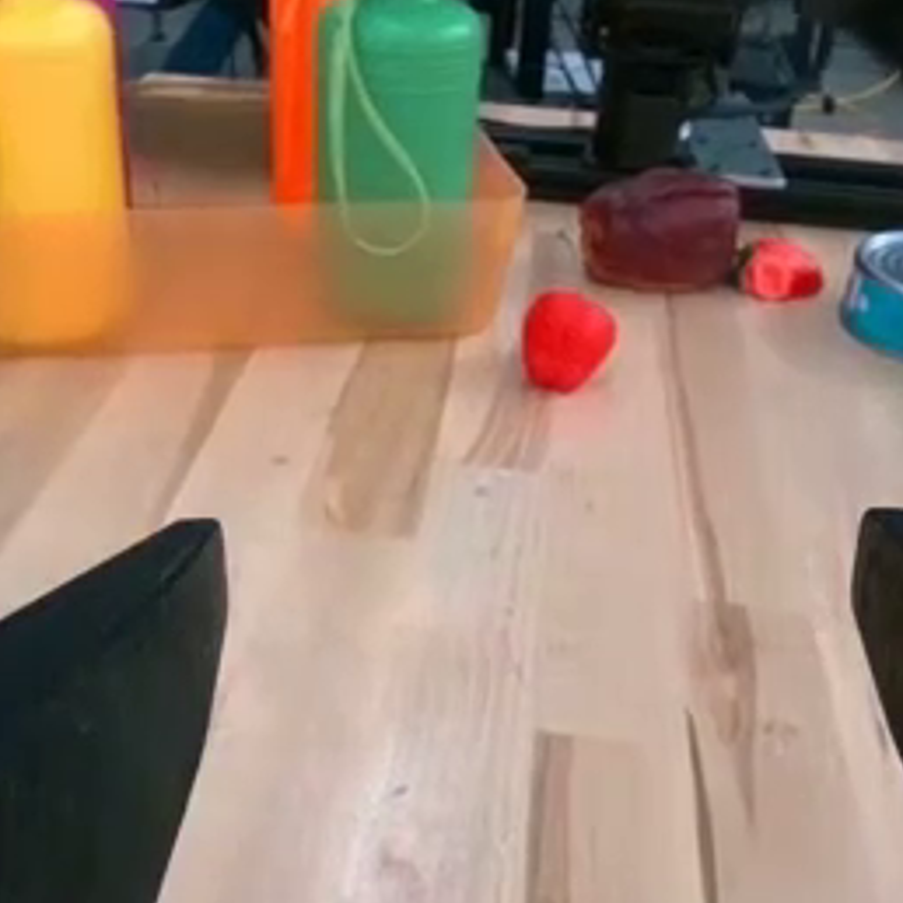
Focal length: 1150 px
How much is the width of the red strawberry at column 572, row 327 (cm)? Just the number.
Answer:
3.8
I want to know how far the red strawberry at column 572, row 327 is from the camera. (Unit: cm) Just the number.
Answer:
47.7
